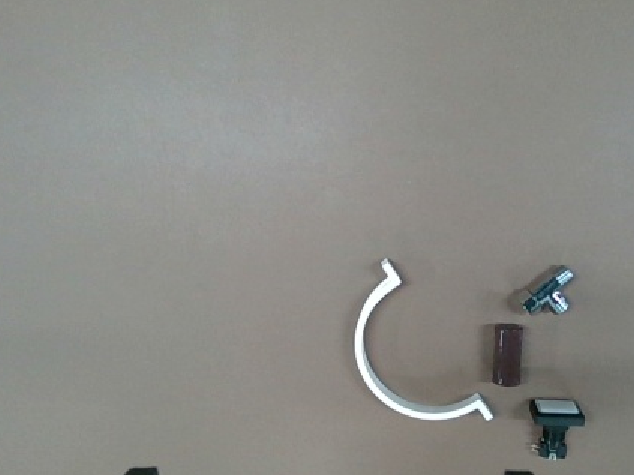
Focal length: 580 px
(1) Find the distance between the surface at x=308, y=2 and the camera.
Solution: 60.5 centimetres.
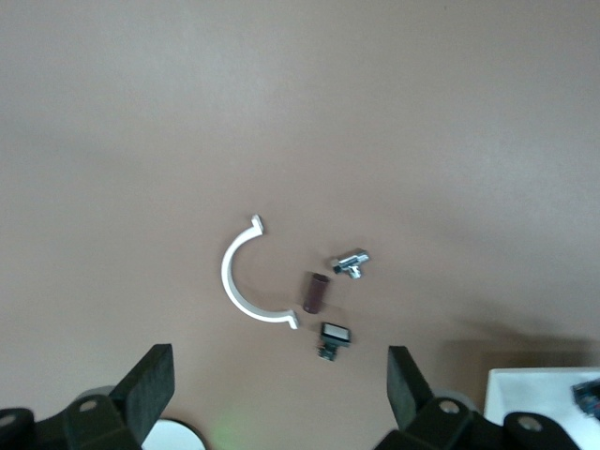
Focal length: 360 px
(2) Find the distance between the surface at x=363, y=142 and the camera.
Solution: 55.2 centimetres.
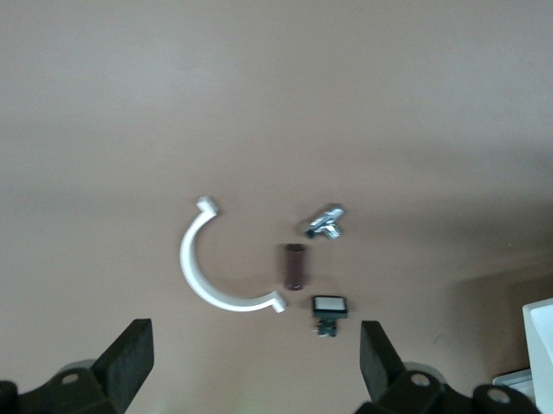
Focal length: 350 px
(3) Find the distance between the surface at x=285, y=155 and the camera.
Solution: 47.5 centimetres.
